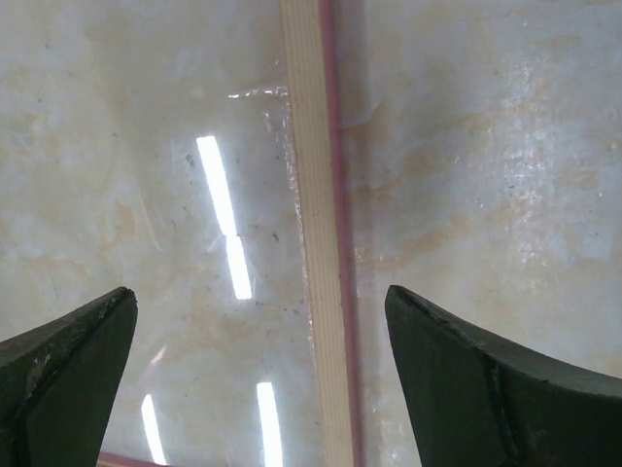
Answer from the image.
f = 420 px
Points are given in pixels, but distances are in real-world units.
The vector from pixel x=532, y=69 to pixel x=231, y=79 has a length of 11.9 cm.
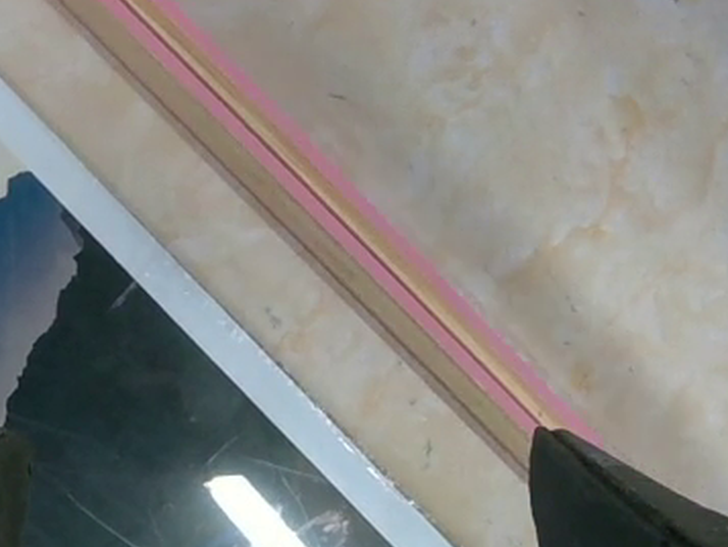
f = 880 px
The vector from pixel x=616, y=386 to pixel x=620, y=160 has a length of 9.5 cm.
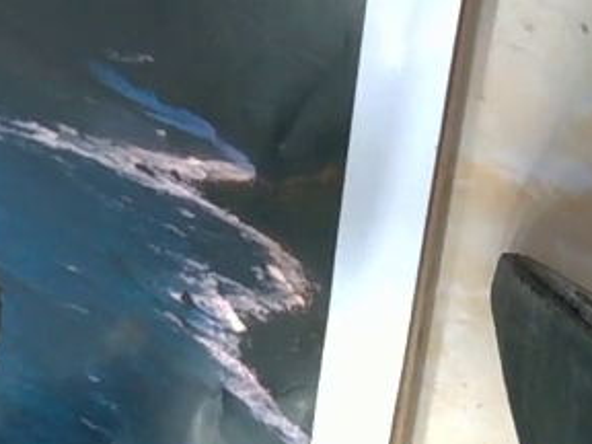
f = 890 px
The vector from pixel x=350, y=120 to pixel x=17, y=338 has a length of 12.8 cm.
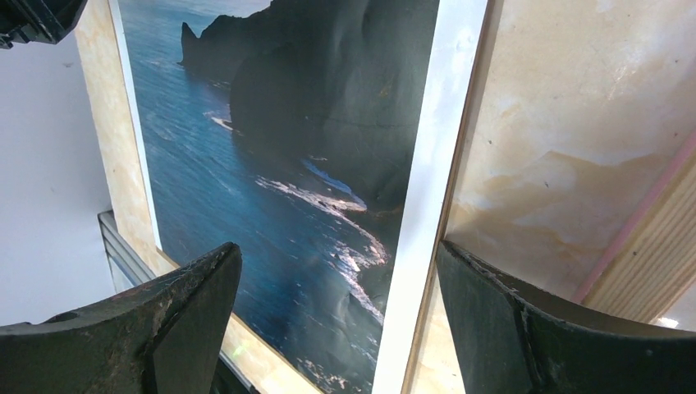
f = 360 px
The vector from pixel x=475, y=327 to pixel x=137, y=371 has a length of 8.9 cm.
